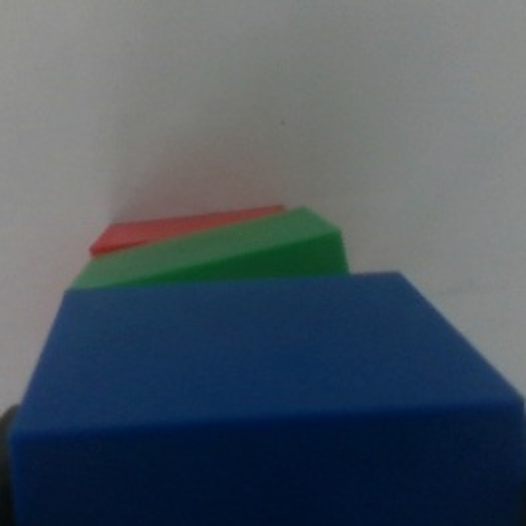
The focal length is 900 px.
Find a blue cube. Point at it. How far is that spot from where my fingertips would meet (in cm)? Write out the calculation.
Where the fingertips would meet: at (268, 474), depth: about 11.9 cm
Blue cube: at (267, 435), depth: about 10.5 cm
Forward = object depth - fingertip depth = 10.5 - 11.9 = -1.4 cm
Right of the fingertips: about 0.0 cm
Down from the fingertips: about -0.8 cm
Straight-line distance = sqrt(forward^2 + right^2 + down^2) = sqrt((-1.4)^2 + 0.0^2 + (-0.8)^2) = 1.6 cm
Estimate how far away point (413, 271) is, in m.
0.27
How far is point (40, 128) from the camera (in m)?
0.26
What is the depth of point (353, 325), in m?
0.14
